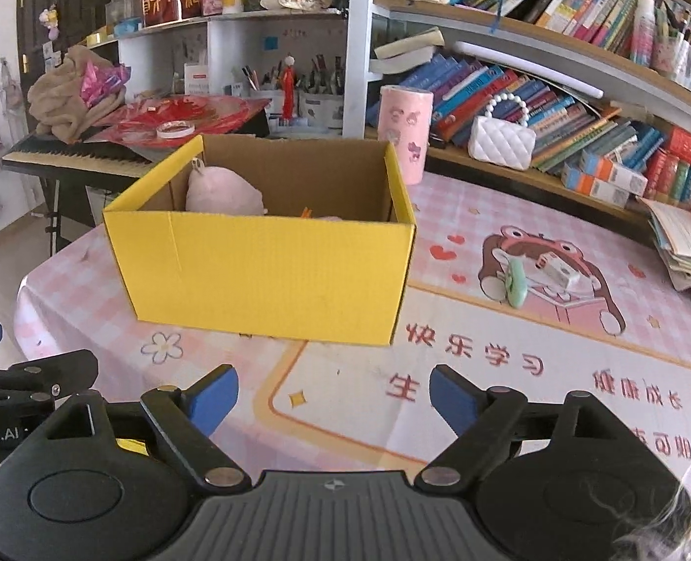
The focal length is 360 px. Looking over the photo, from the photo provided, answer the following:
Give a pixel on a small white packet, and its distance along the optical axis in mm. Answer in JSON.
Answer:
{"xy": [557, 269], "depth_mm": 417}

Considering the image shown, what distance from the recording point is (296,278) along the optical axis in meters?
0.27

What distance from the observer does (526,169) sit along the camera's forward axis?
2.076 feet

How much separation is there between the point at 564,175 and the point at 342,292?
1.977ft

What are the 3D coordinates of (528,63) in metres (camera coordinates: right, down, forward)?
(0.348, -0.407, 0.542)

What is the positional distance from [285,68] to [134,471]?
78.5 cm

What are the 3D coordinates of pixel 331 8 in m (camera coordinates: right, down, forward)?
(-0.023, -0.575, 0.622)

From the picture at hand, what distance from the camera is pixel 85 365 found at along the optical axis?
133 mm

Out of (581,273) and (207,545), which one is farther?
(581,273)

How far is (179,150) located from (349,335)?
270mm

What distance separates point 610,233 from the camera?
22.28 inches

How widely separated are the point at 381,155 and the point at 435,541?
422 millimetres

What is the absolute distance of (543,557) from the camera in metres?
0.04

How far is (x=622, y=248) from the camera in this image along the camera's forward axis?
526 mm

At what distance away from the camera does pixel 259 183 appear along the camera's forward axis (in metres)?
0.45

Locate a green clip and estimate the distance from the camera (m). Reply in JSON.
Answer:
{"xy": [515, 281], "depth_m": 0.374}

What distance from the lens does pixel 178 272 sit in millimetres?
273

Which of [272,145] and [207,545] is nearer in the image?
[207,545]
